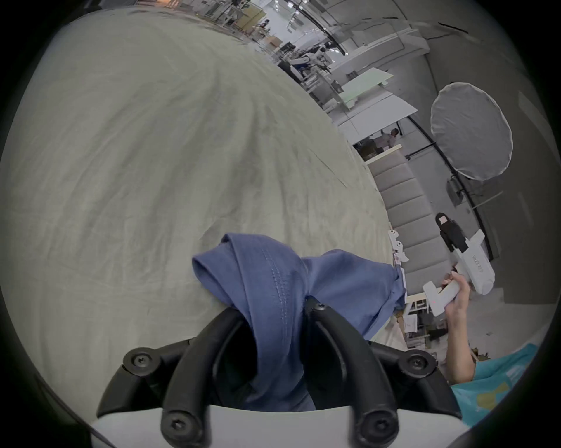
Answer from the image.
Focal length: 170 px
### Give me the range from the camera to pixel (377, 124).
229.0 cm.

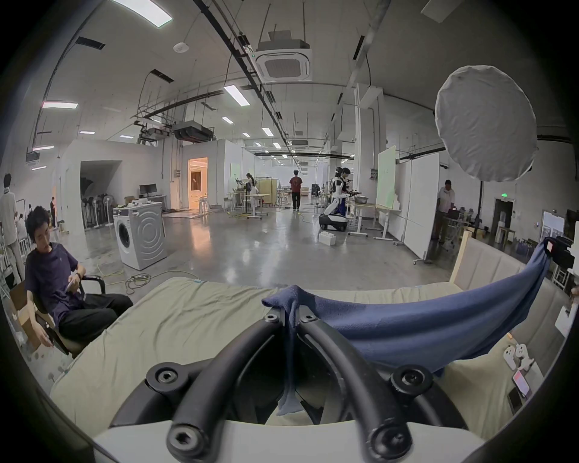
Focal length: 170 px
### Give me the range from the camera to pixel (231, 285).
91.9 cm.

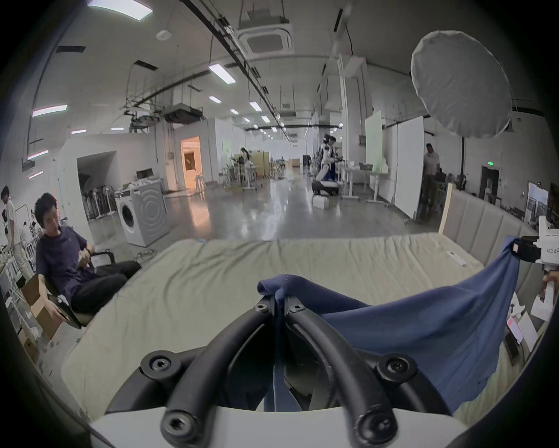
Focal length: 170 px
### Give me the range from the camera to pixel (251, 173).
612.2 cm.

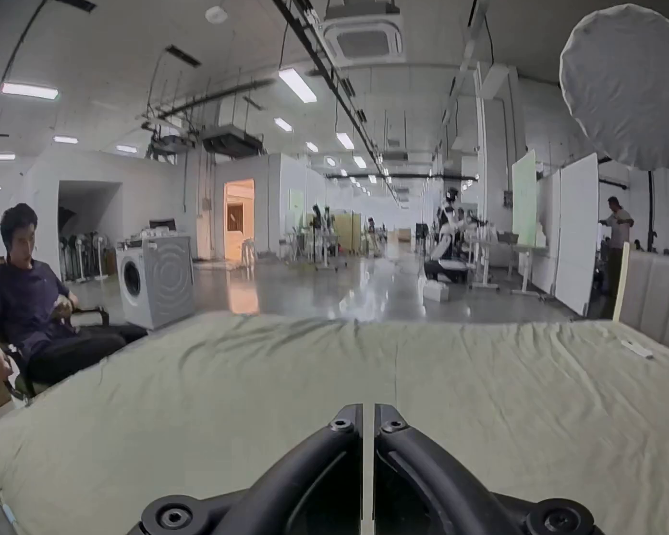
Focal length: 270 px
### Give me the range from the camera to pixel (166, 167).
647.3 cm.

